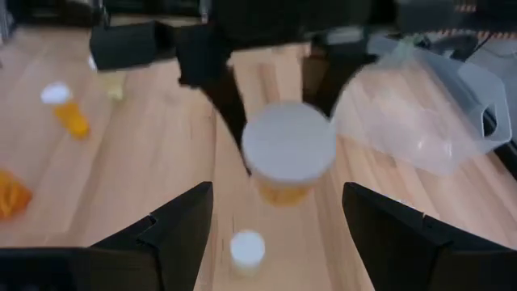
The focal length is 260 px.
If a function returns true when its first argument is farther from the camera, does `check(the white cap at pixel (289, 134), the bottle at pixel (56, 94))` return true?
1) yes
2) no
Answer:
2) no
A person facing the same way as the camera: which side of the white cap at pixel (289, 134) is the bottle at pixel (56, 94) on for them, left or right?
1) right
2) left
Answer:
2) left
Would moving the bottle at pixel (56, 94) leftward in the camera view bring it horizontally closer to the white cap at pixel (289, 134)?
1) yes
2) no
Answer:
2) no
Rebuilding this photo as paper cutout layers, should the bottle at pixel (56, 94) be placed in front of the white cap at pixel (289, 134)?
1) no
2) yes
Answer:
1) no
